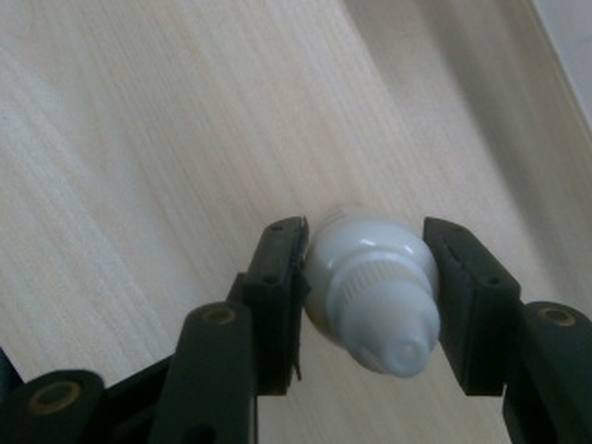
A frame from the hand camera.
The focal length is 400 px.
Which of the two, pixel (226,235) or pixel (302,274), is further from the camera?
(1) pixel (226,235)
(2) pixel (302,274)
1

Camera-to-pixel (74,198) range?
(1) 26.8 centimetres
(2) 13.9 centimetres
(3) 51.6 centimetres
2

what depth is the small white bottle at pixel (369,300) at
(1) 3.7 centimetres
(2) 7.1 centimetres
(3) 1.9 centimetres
2

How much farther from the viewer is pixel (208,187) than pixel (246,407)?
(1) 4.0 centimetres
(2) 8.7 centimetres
2

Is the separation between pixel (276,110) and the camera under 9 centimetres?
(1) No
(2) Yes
1

